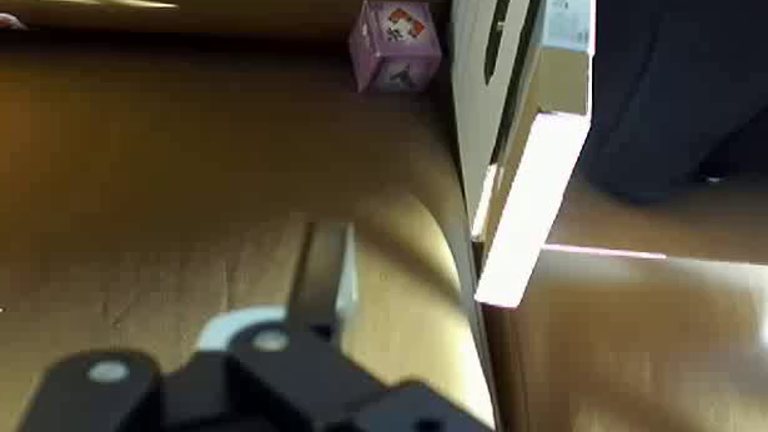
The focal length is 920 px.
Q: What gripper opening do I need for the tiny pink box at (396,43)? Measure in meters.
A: 0.084 m
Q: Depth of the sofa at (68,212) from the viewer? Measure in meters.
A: 0.668 m
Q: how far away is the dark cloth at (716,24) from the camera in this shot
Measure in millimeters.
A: 631 mm
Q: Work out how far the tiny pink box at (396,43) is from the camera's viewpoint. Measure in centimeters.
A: 80.3 cm
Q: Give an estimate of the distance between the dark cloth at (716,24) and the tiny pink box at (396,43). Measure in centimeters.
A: 28.5 cm
